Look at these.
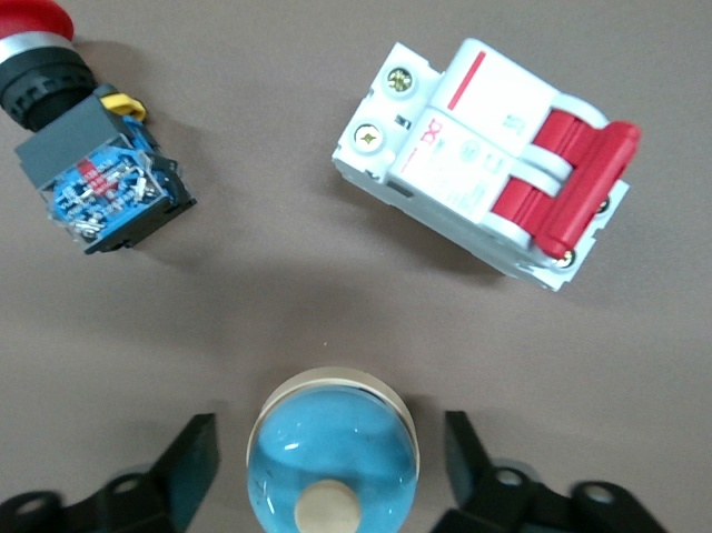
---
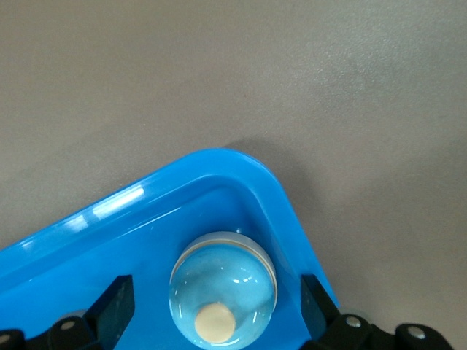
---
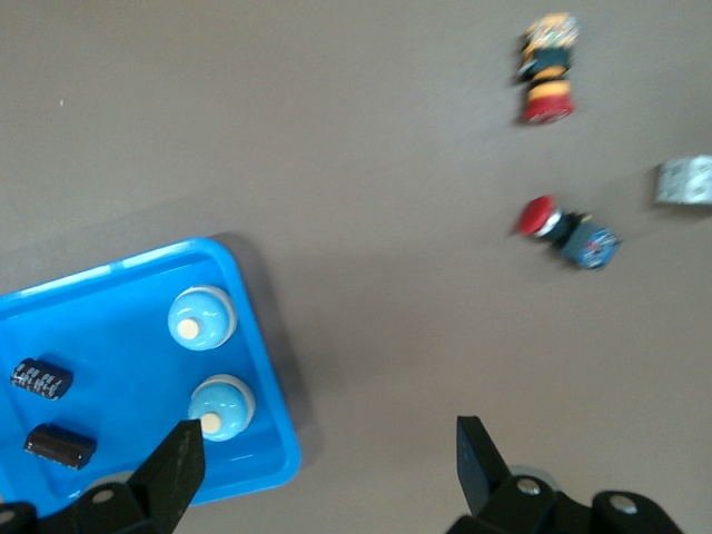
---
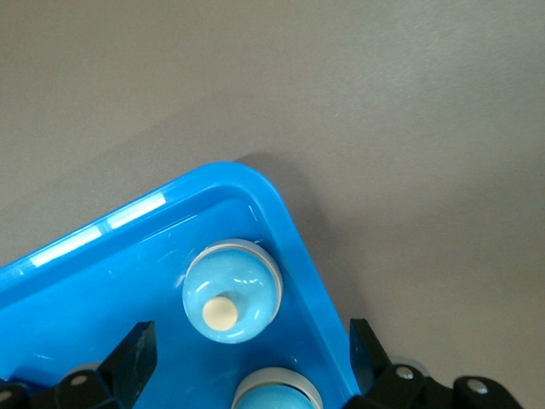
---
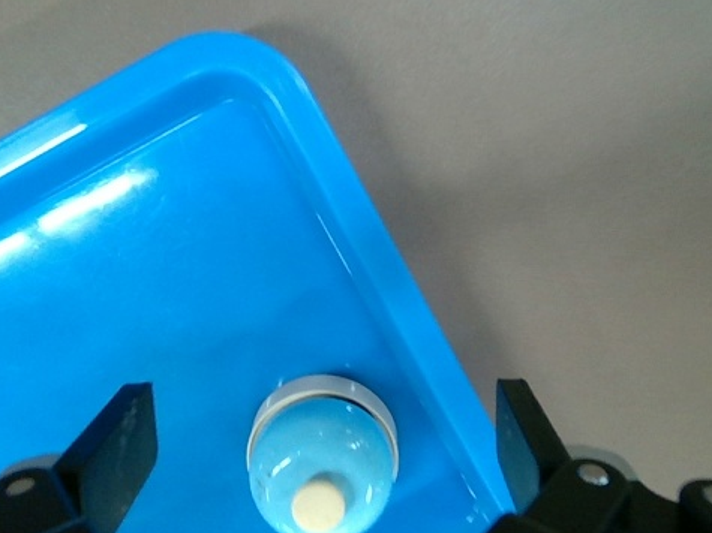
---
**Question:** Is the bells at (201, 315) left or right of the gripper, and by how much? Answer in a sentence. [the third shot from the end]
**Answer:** In the left-right direction, the bells at (201, 315) are displaced from the claw by 132 mm left.

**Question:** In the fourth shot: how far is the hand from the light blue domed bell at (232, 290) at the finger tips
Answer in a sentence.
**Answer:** The gap from the gripper tips to the light blue domed bell at (232, 290) is around 30 mm.

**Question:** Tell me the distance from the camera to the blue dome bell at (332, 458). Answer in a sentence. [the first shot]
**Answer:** The distance from the camera to the blue dome bell at (332, 458) is 134 mm.

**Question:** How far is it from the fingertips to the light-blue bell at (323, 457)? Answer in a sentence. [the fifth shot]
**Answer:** The distance from the fingertips to the light-blue bell at (323, 457) is 78 mm.

